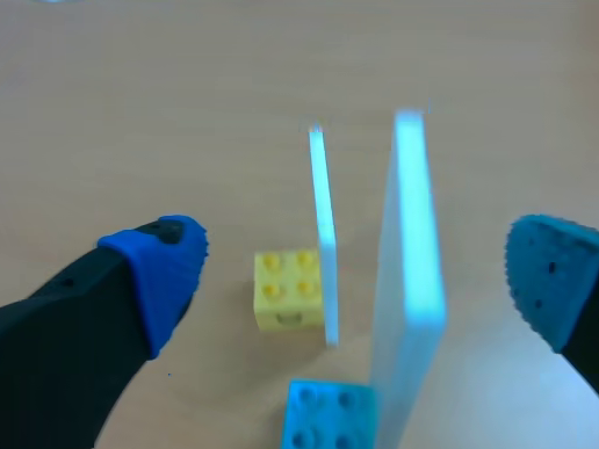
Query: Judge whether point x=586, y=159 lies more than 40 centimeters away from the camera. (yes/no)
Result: no
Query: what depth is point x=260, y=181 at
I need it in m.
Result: The camera is separated from point x=260, y=181 by 0.284 meters.
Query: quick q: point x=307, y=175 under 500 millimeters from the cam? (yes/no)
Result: yes
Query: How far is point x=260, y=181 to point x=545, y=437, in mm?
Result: Point x=260, y=181 and point x=545, y=437 sit about 197 millimeters from each other.
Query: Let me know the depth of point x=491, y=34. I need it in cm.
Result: Point x=491, y=34 sits 38.9 centimeters from the camera.
